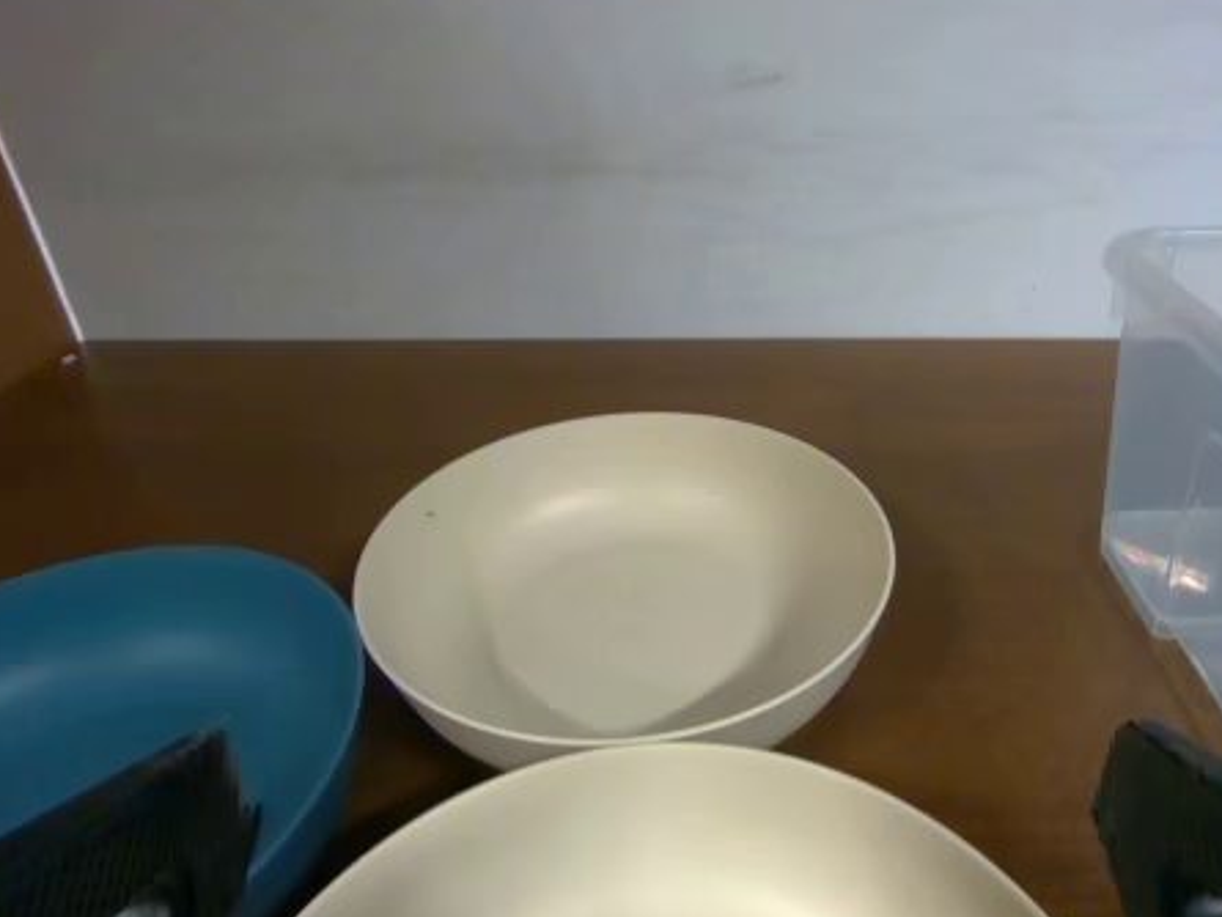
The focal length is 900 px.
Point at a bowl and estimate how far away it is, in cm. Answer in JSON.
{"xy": [630, 569], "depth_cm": 40.0}
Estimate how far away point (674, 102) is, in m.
0.555
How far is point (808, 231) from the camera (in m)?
0.587
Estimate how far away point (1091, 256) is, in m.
0.575
